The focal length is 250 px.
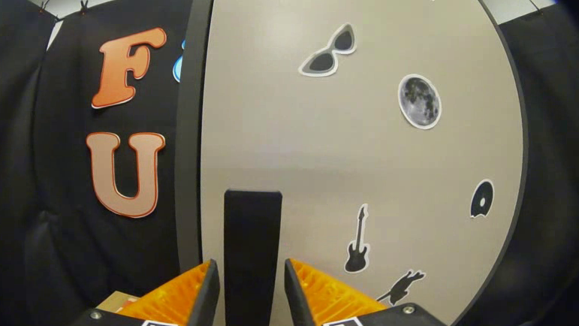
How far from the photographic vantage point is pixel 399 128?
0.166 meters

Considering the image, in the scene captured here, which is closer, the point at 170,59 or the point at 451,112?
the point at 451,112

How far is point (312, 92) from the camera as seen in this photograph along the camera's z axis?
0.159 m

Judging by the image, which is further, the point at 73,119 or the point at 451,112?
the point at 73,119

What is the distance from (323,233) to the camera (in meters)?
0.168

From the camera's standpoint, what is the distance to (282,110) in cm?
15.9

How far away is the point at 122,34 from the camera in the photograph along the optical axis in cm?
60.9

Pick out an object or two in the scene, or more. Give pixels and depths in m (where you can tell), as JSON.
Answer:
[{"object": "guitar", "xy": [357, 240], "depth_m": 0.176}, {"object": "disc", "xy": [481, 199]}, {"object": "shoe cabinet door", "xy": [363, 165], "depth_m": 0.164}, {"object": "moon", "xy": [420, 101], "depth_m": 0.166}]

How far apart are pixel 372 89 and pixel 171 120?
2.092 ft

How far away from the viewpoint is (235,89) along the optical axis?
0.509ft

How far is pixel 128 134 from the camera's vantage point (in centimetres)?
63.0

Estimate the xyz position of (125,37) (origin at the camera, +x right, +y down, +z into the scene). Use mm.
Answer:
(-547, -512, 607)

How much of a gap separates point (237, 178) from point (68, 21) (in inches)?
48.85

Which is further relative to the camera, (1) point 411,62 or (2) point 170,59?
(2) point 170,59

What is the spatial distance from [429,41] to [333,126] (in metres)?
0.134

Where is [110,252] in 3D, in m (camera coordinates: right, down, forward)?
(-0.609, 0.371, 0.635)

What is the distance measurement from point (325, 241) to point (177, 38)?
79.9cm

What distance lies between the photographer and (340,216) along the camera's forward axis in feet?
0.546
